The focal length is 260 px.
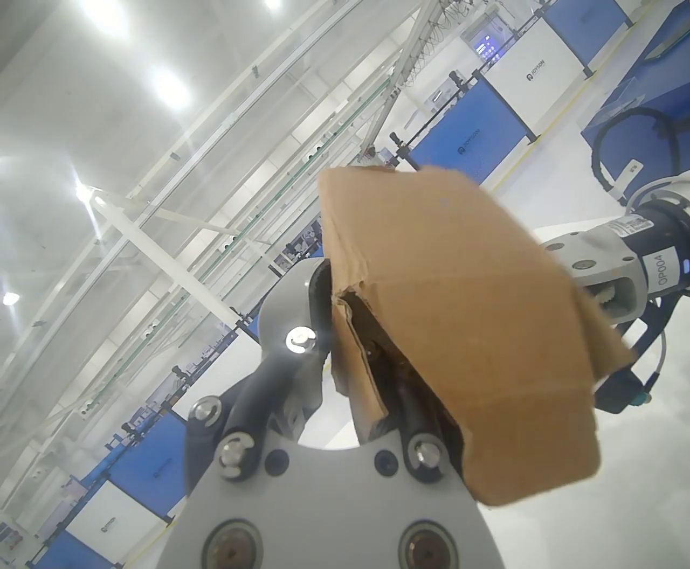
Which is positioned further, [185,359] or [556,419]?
[185,359]

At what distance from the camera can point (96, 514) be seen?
3432mm

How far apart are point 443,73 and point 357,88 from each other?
5.873 feet

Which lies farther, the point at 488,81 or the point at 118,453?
the point at 118,453

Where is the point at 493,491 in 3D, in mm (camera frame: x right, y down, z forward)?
(40, 52, 61)

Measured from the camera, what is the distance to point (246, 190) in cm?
579.4

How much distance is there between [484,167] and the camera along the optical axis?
312.6cm

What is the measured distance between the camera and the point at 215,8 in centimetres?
311.0

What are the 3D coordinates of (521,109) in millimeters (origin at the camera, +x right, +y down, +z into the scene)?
(2328, -2193, 3045)

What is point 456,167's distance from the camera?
3.117 meters

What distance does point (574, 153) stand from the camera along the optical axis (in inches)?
88.29

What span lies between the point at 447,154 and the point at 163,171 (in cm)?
438.3

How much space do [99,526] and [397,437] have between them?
6127 millimetres

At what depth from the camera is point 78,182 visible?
11.175 feet

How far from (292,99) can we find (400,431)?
6180 mm

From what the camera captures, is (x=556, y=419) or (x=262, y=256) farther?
(x=262, y=256)

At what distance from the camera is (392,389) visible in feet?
0.265

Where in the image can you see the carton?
(457, 323)
